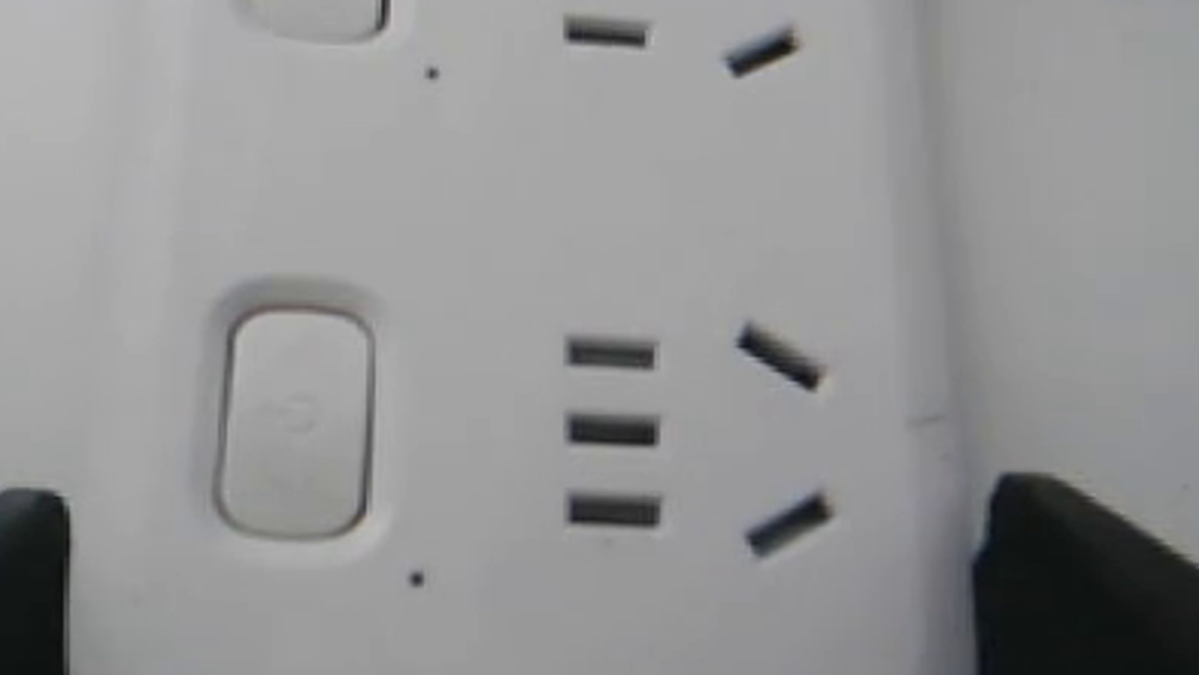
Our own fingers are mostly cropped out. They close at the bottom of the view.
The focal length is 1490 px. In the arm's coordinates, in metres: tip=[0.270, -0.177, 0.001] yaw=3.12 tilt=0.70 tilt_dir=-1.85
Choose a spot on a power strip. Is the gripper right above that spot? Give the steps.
Power strip: at (525, 525)
Going straight down, the gripper lands at: (530, 650)
Offset right in the picture ≈ -0.002 m
Offset up in the picture ≈ 0.009 m
Picture right, in the arm's axes = (cos(yaw), sin(yaw)) = (cos(3.12), sin(3.12)) = (-1.000, 0.022)
Picture up, in the arm's axes = (-sin(yaw), cos(yaw)) = (-0.022, -1.000)
Move = offset right * picture right + offset up * picture up = -0.002 * (-1.000, 0.022) + 0.009 * (-0.022, -1.000) = (0.002, -0.009) m
Target = tip + move = (0.270, -0.177) + (0.002, -0.009) = (0.272, -0.186) m
Length of the move = sqrt(0.002^2 + (-0.009)^2) = 0.009 m
Lined up (within 0.02 m)? 0.009 < 0.02, so yes
